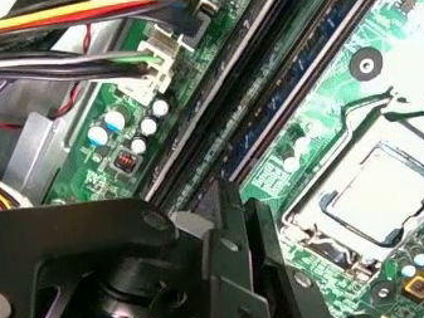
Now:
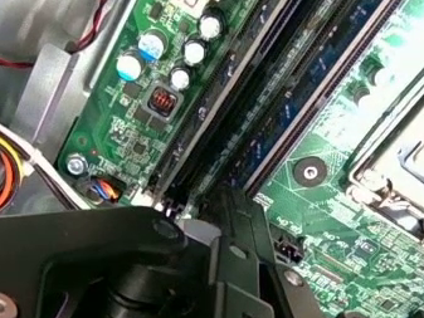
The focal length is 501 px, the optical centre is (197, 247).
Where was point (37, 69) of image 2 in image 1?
[25, 133]
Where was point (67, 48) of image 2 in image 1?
[49, 114]
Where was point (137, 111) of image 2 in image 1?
[107, 166]
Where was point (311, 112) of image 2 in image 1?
[246, 170]
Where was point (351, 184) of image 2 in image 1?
[284, 225]
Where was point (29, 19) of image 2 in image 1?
[19, 90]
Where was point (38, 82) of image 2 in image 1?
[26, 142]
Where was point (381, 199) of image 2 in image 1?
[309, 237]
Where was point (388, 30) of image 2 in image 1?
[305, 106]
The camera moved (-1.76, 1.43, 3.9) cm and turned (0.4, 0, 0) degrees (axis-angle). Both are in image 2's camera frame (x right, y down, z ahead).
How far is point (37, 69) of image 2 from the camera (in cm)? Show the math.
Same point in image 1: (25, 133)
Lens distortion: small
Corrected for the turn = (25, 133) rotated by (-0.4, 0, 0) degrees = (25, 137)
Disparity in y = 137 − 69 = 68 px
Pixels from centre = 137 − 247 = -110 px
Depth = (focal length × move down − pixels from centre × move ahead) / disparity = (501 × 1.43 − (-110) × 3.9) / 68 = (716.43 − (-429)) / 68 = 1145.43 / 68 = 16.8 cm
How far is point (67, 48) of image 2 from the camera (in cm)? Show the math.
Same point in image 1: (49, 114)
Lens distortion: small
Corrected for the turn = (49, 114) rotated by (-0.4, 0, 0) degrees = (49, 118)
Disparity in y = 118 − 48 = 70 px
Pixels from centre = 118 − 247 = -129 px
Depth = (focal length × move down − pixels from centre × move ahead) / disparity = (501 × 1.43 − (-129) × 3.9) / 70 = (716.43 − (-503.1)) / 70 = 1219.53 / 70 = 17.4 cm
